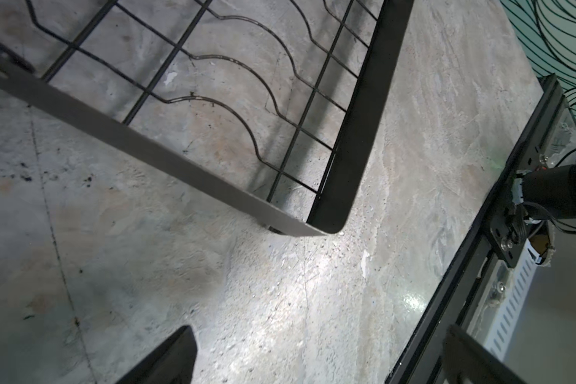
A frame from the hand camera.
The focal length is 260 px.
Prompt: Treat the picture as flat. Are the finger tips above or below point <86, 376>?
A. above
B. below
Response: A

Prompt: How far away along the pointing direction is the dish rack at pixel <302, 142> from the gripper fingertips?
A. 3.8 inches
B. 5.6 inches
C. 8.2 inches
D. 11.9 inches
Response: B

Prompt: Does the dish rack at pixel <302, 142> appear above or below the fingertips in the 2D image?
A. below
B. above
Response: B

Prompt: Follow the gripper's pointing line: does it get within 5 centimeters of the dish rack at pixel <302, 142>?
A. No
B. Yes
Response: B

